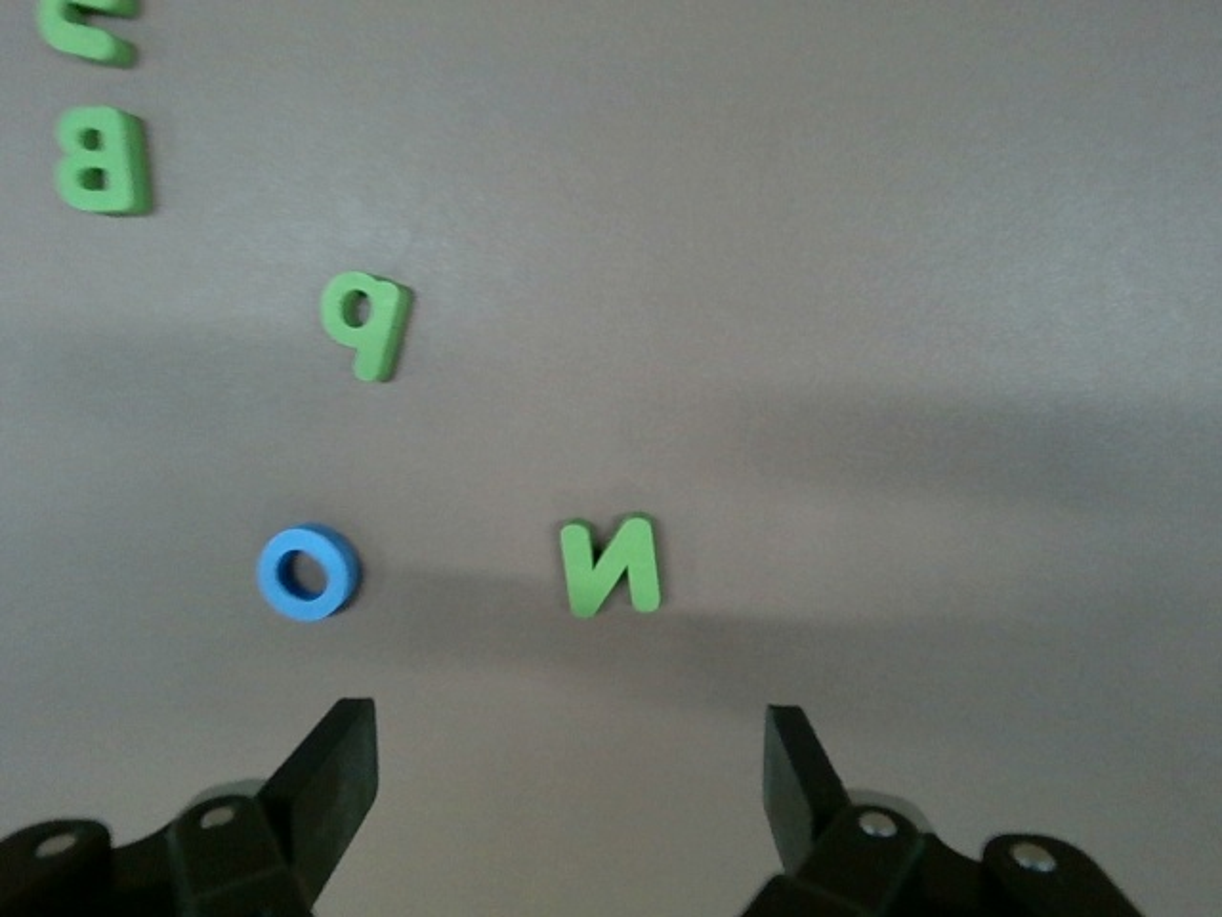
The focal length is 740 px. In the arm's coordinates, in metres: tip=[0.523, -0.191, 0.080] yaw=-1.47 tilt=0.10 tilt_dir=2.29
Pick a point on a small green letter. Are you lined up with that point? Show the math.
Small green letter: at (631, 554)
Where the gripper would land: (608, 612)
Offset right in the picture ~ 0.008 m
Offset up in the picture ~ 0.022 m
Picture right, in the arm's axes = (cos(yaw), sin(yaw)) = (cos(-1.47), sin(-1.47)) = (0.101, -0.995)
Picture up, in the arm's axes = (-sin(yaw), cos(yaw)) = (0.995, 0.101)
Move = offset right * picture right + offset up * picture up = 0.008 * (0.101, -0.995) + 0.022 * (0.995, 0.101) = (0.023, -0.006) m
New position = tip + move = (0.523, -0.191) + (0.023, -0.006) = (0.546, -0.197) m
Distance to move = sqrt(0.023**2 + (-0.006)**2) = 0.024 m
Lined up (within 0.02 m)? 0.024 >= 0.02, so no
